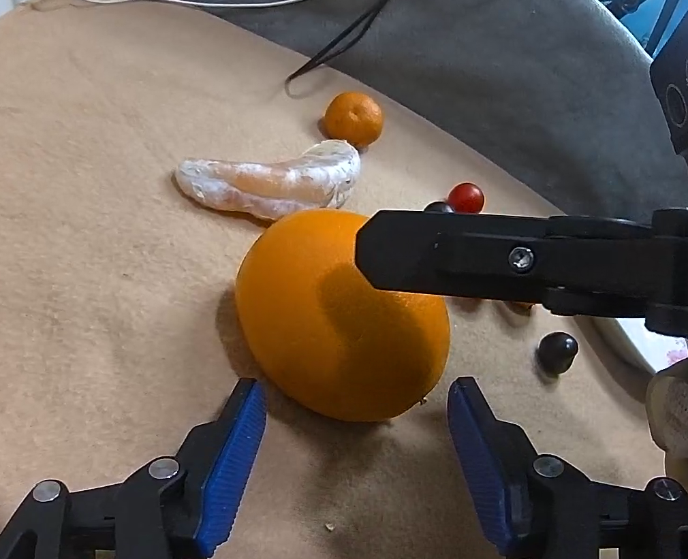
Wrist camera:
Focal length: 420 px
<question>Compare the peeled citrus segment at 271,186 with the spot at pixel 525,79: which one is closer to the camera?</question>
<answer>Closer: the peeled citrus segment at 271,186</answer>
<question>Compare the grey cushion at 469,64 with the large orange at 342,313: which one is closer to the camera?</question>
<answer>Closer: the large orange</answer>
<question>Compare the tan cloth at 26,269 with the small mandarin at 354,118: which one is closer to the camera?</question>
<answer>Closer: the tan cloth</answer>
<question>Compare the spot at pixel 81,369 with the spot at pixel 300,124: which one is closer to the camera?</question>
<answer>Closer: the spot at pixel 81,369</answer>
<question>Compare the spot at pixel 355,360 with the spot at pixel 197,177: which one is closer to the camera?</question>
<answer>Closer: the spot at pixel 355,360</answer>
